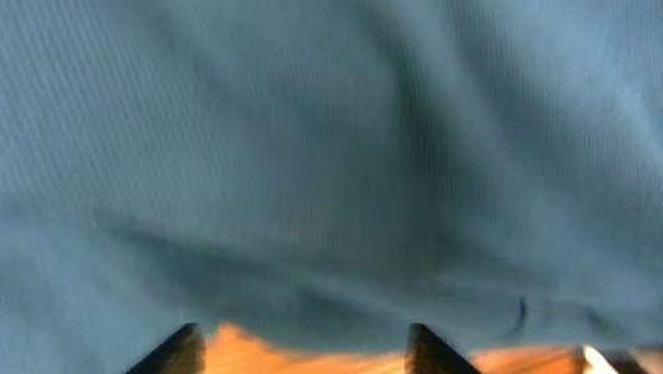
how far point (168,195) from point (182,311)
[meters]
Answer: About 0.041 m.
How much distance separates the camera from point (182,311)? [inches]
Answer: Roughly 5.2 in from the viewpoint.
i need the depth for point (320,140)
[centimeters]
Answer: Point (320,140) sits about 13.6 cm away.
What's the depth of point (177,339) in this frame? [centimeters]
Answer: I'd say 8.0 cm.
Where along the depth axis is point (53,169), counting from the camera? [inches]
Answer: 4.1 in, roughly.
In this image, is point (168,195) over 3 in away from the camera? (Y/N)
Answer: Y.
